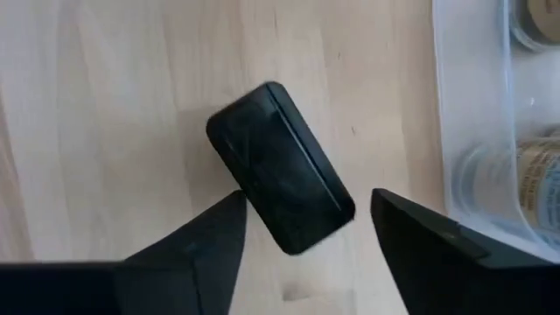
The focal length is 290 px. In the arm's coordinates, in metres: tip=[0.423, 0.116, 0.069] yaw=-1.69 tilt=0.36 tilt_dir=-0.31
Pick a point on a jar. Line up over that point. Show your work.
Jar: pixel (541, 184)
Going straight down, the gripper lands at: (306, 206)
Offset right in the image: about 0.112 m
Offset up in the image: about 0.006 m
Image right, in the arm's axes = (cos(yaw), sin(yaw)) = (cos(-1.69), sin(-1.69)) = (-0.119, -0.993)
Image up, in the arm's axes = (-sin(yaw), cos(yaw)) = (0.993, -0.119)
Move = offset right * image right + offset up * image up = 0.112 * (-0.119, -0.993) + 0.006 * (0.993, -0.119) = (-0.007, -0.112) m
Target = tip + move = (0.423, 0.116) + (-0.007, -0.112) = (0.416, 0.004) m
Length of the move = sqrt((-0.007)^2 + (-0.112)^2) = 0.112 m
Lined up before moving (within 0.02 m)? 0.112 >= 0.02, so no
